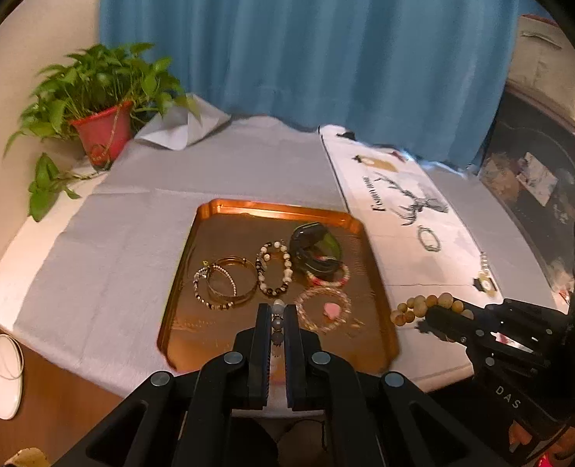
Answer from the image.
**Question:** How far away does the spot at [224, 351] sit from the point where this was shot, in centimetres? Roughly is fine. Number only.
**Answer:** 21

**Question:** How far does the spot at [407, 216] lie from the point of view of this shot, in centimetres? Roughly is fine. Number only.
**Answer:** 43

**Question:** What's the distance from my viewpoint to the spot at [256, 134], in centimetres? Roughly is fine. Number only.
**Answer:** 60

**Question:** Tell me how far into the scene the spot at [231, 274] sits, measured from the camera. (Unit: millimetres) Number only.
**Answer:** 280

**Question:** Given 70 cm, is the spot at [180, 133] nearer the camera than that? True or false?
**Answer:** True

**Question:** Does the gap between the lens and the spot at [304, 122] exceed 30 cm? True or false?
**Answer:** True

